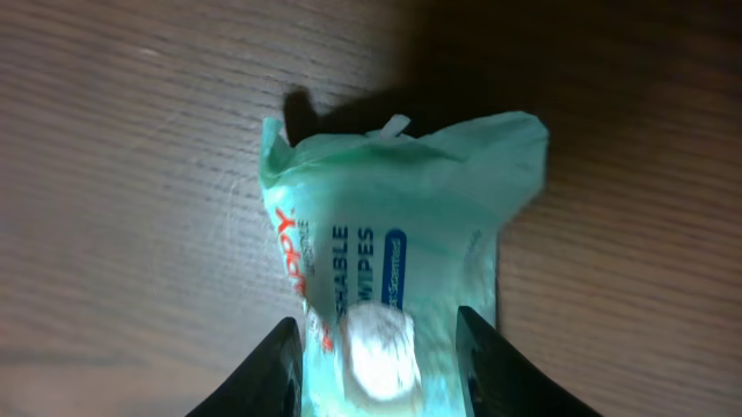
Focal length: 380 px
Reaching the teal packet means the fingers travel 0.6cm right, 3.2cm up and 1.6cm forward.
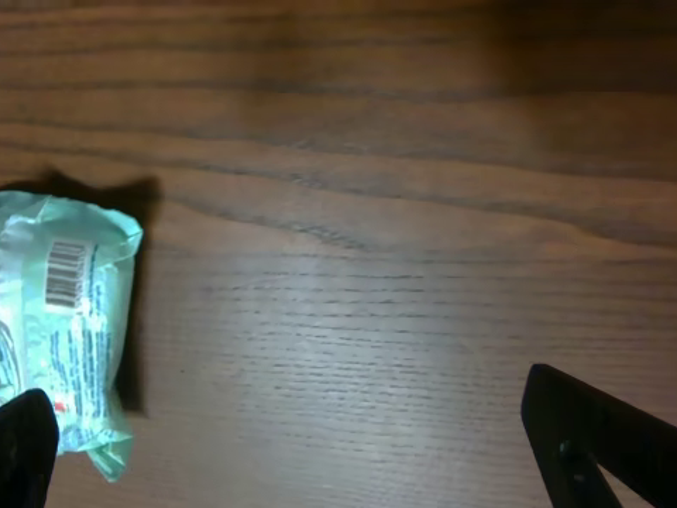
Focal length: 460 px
Reaching the pale green packet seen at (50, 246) means the fingers travel 8.3cm left, 0.4cm up and 7.9cm forward.
